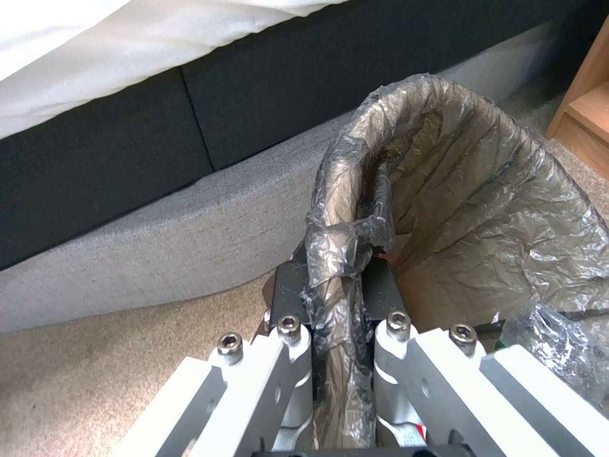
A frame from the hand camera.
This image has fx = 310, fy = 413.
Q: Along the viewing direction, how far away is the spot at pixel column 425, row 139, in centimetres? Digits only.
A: 16.5
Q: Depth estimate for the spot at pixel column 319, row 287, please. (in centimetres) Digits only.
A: 10.7
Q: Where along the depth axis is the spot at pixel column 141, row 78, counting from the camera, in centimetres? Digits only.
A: 29.1
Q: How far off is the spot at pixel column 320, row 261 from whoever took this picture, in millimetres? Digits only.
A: 109
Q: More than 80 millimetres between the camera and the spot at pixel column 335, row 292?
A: yes
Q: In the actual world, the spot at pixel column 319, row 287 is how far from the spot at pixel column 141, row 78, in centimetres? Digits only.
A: 27.2
